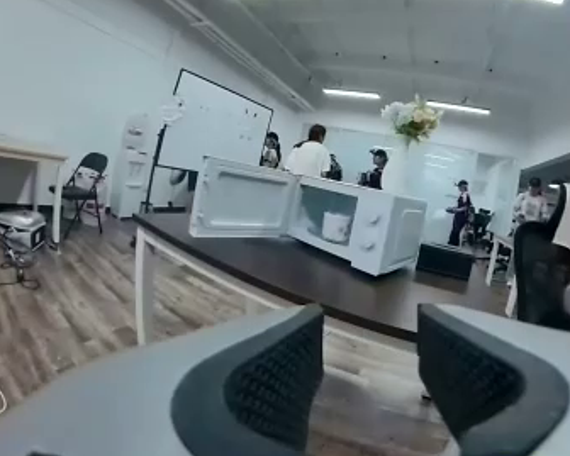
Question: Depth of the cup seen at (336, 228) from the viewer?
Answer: around 0.89 meters

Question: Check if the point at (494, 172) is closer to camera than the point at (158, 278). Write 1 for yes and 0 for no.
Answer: 0

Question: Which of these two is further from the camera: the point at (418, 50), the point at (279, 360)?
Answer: the point at (418, 50)

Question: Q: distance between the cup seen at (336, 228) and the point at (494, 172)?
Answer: around 5.39 meters

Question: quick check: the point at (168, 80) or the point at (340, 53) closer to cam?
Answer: the point at (168, 80)

